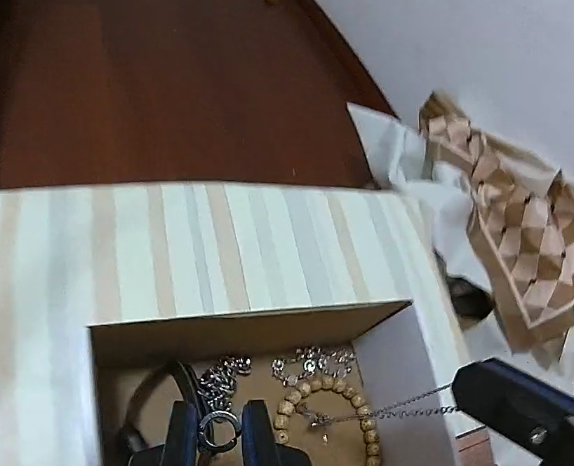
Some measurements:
Input: Of the spot at (48, 313) and the spot at (359, 58), which has the smaller depth? Reply in plain English.
Output: Going with the spot at (48, 313).
Input: How far apart are the spot at (106, 410) and the spot at (92, 25) in real space, point to point? Reply in plain English.
Output: The distance is about 121cm.
Input: how much farther is the spot at (256, 91) compared to the spot at (170, 397)
Reply in plain English.
Output: I'd say 90cm.
Input: Tell me how far into the scene the spot at (106, 410) sits, measured from the camera. Reply in plain English.
Output: The depth is 20cm.
Input: What's the depth to the spot at (316, 118)? Reply in plain English.
Output: 115cm or so.
Input: How far does the camera sit from the spot at (92, 25)? Reply in plain English.
Output: 107cm, roughly.
